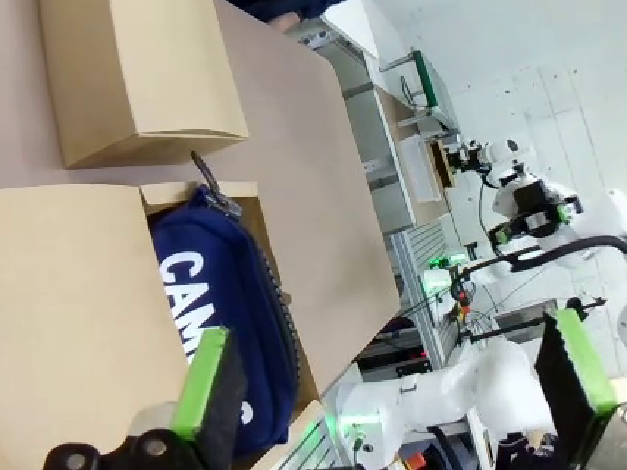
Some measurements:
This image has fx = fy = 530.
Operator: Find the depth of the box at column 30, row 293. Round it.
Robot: 24 cm
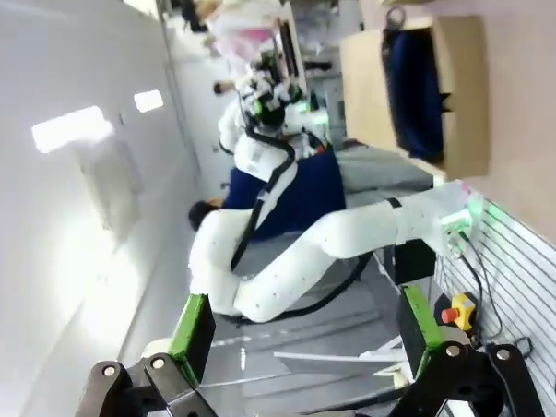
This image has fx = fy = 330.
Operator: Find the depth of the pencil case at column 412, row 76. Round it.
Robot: 47 cm
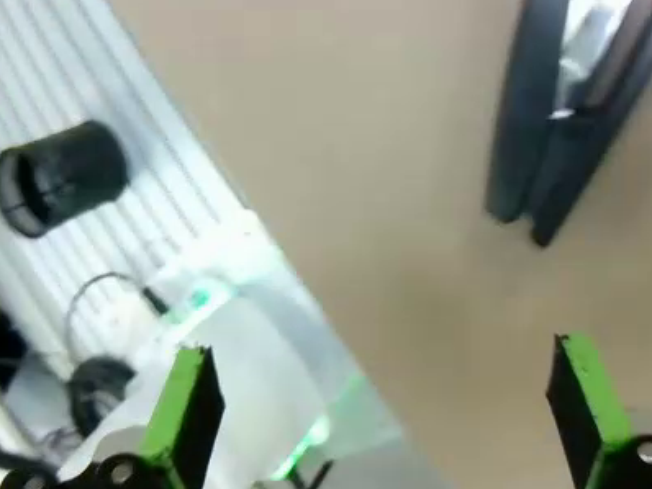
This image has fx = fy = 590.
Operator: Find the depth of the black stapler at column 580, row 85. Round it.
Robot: 21 cm
